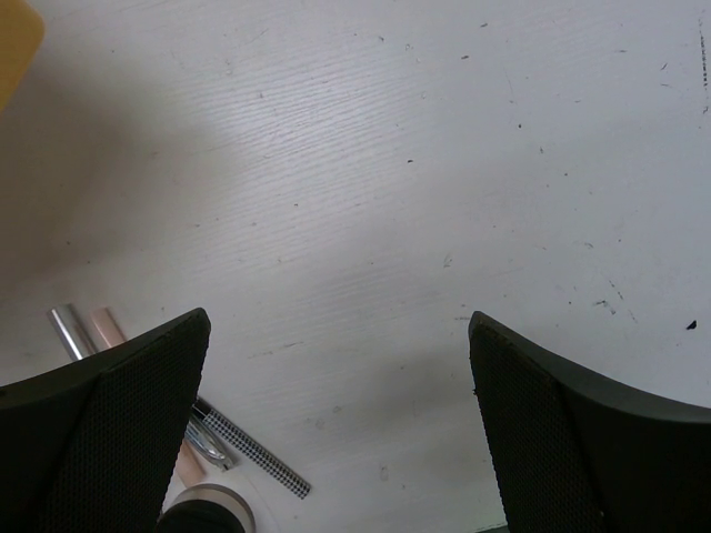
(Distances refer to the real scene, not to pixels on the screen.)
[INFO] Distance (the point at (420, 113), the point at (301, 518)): 27.5 centimetres
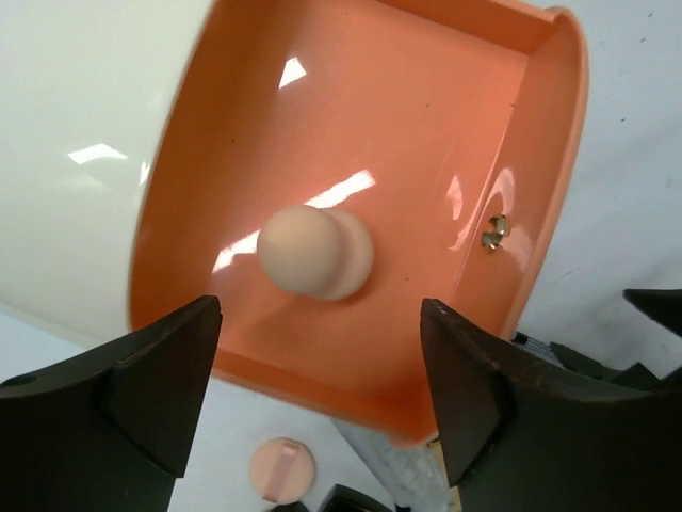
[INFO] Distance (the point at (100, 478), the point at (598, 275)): 39.7 centimetres
